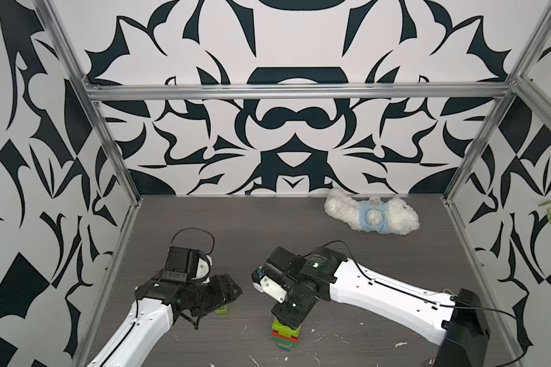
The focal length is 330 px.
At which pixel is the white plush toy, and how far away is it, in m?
(394, 216), 1.054 m
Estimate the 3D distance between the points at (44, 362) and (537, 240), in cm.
126.6
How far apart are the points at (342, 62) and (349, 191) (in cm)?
48.6
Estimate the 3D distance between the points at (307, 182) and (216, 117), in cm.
39.8
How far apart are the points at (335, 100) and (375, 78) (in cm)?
12.5
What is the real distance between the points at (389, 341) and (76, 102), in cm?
109.2
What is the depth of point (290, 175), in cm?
120.3
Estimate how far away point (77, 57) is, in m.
0.880
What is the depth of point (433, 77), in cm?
94.1
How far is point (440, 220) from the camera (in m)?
1.211
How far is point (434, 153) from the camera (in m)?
1.141
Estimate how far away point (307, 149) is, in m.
1.120
